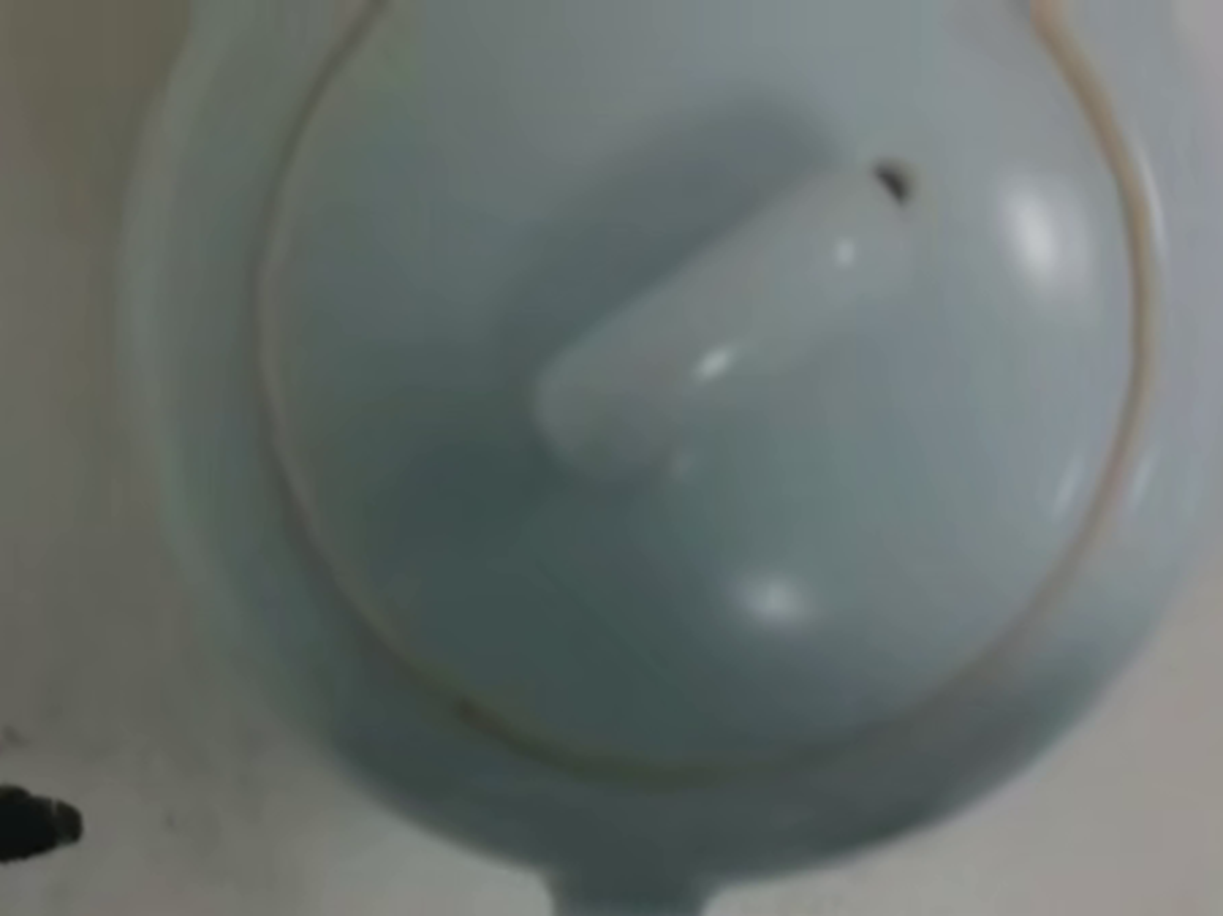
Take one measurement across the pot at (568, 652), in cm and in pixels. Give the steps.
True size ≈ 8.9 cm
Edges: (235, 652), (1134, 652)
Size in the image = 1134 - 235 = 899 px
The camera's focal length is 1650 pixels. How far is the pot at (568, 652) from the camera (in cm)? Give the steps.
Distance from the camera = focal length * true size / size in the image = 1650 * 8.9 / 899 = 16.3 cm
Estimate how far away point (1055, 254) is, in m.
0.158
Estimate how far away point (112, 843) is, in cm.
16.9
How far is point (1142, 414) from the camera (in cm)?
16.2
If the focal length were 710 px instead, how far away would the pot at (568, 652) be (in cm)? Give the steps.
Distance from the camera = focal length * true size / size in the image = 710 * 8.9 / 899 = 7.0 cm
